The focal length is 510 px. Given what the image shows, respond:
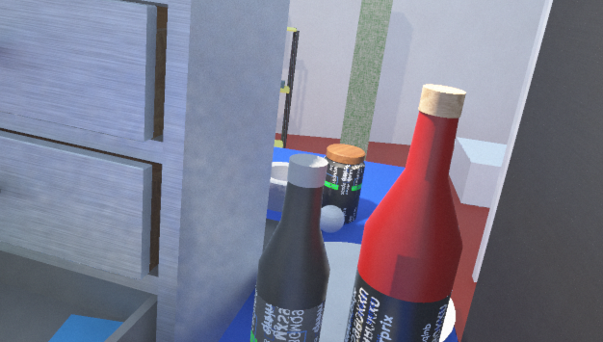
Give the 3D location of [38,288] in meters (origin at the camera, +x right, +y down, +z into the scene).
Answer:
(-0.275, 0.122, 0.533)

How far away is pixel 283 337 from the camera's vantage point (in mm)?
412

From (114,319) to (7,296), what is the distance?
0.117 metres

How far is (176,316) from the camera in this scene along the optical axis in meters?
0.409

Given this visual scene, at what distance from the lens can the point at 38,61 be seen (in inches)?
13.97

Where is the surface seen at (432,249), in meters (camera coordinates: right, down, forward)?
(0.093, 0.056, 0.360)

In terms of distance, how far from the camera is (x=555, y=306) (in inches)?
31.05

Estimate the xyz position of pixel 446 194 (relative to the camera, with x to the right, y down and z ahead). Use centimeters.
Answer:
(10.5, 1.7, 36.7)

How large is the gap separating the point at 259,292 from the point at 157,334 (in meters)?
0.091

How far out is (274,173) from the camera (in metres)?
0.911

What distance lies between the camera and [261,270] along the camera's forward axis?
1.342ft

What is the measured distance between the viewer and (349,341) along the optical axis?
417mm

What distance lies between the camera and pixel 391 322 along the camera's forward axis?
0.380 m

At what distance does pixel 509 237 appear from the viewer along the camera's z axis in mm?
1044
